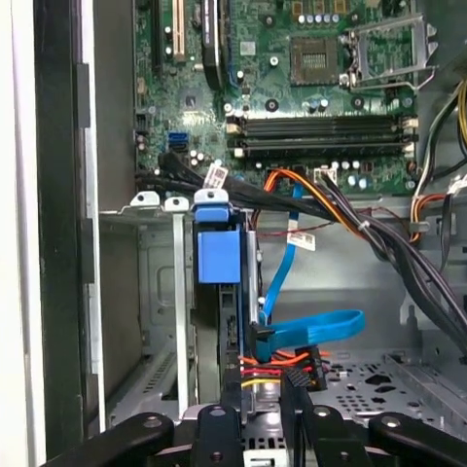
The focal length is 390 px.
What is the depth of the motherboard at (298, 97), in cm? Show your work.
True span ≈ 24.7 cm
Endpoints: (135, 97), (414, 97)
Span in pixels = 414 − 135 = 279 px
Distance = focal length × true span / span in pixels = 390 × 24.7 / 279 = 34.5 cm
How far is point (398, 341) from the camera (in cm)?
35.5
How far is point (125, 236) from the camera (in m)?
0.315
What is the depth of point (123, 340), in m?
0.287
